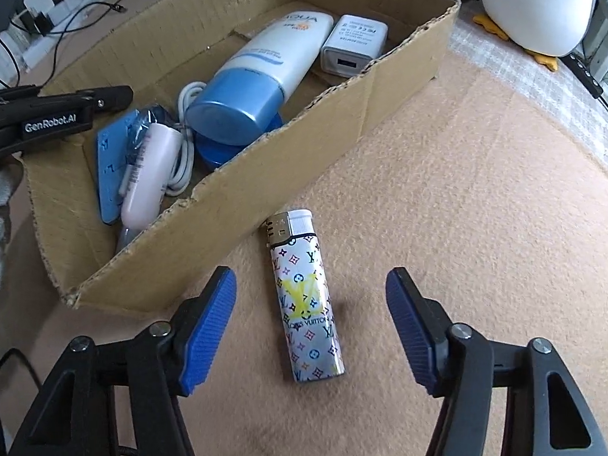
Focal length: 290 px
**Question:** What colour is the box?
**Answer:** The box is brown.

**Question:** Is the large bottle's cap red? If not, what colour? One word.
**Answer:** Blue

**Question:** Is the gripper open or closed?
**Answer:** The gripper is open.

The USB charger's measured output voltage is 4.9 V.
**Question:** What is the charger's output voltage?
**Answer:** 4.9 V

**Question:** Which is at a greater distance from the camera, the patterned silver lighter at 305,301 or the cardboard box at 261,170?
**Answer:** The patterned silver lighter.

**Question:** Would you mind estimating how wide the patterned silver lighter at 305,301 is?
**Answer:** 0.9 inches.

